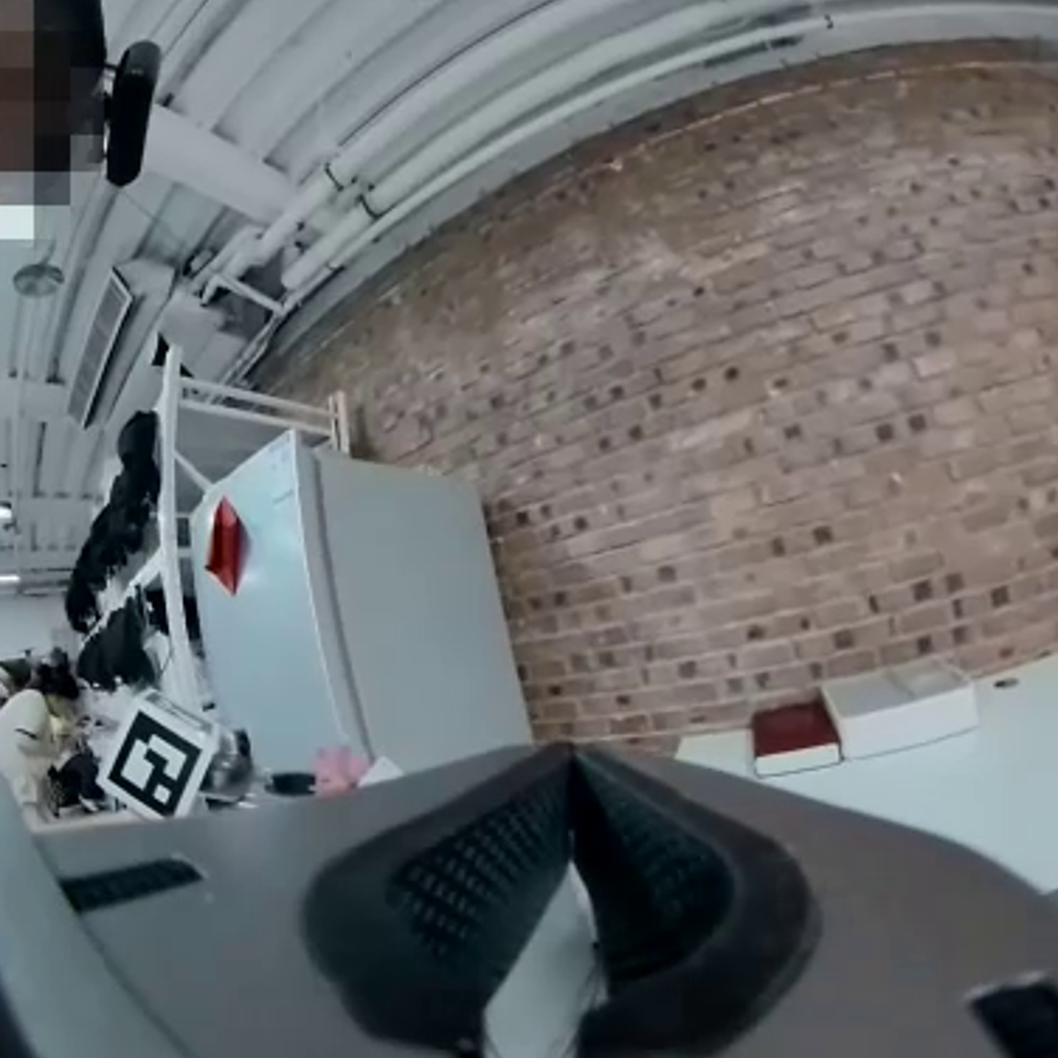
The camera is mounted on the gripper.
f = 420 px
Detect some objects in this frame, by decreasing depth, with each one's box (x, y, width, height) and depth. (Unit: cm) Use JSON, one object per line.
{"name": "white refrigerator", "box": [191, 433, 338, 341], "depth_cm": 67.6}
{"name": "white box", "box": [822, 661, 154, 99], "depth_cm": 61.1}
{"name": "pink object", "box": [312, 746, 59, 50], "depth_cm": 27.1}

